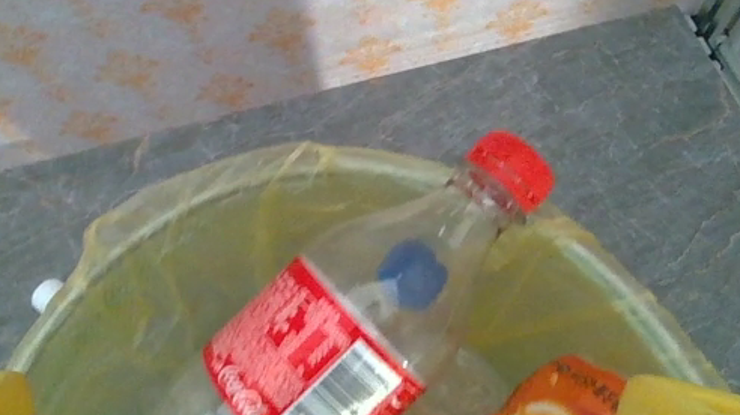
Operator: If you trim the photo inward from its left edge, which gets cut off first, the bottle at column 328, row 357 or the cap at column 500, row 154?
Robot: the bottle
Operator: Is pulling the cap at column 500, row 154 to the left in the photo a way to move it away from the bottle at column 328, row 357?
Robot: no
